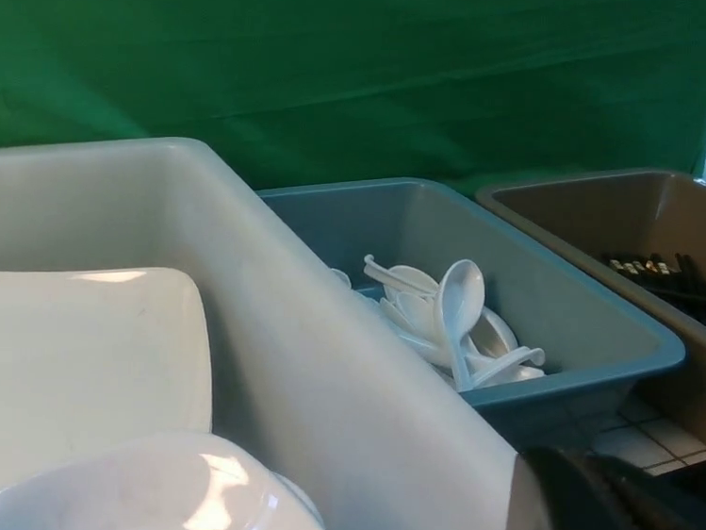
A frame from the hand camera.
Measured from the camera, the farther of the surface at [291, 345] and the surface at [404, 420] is the surface at [291, 345].
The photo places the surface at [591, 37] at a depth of 30 in.
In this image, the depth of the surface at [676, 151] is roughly 35 in.
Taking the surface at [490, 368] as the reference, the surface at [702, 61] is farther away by 11 in.
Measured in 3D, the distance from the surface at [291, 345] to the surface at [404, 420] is 4 in.
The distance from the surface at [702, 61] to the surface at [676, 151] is 3 in.
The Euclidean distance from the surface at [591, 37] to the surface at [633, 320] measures 12 in.
